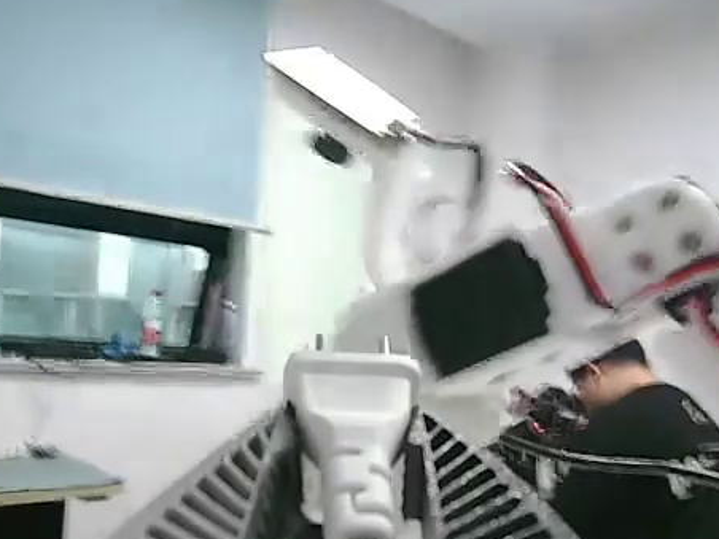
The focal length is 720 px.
Q1. what is distance of point (578, 126) to the camera
Give it in metres. Tell me briefly.
A1. It's about 2.52 metres away.

Q2. Less than 6 metres between the lens and point (616, 166)?
A2. yes

Q3. Depth check: is point (482, 112) in front of point (83, 396) from the camera's point of view?
A3. no

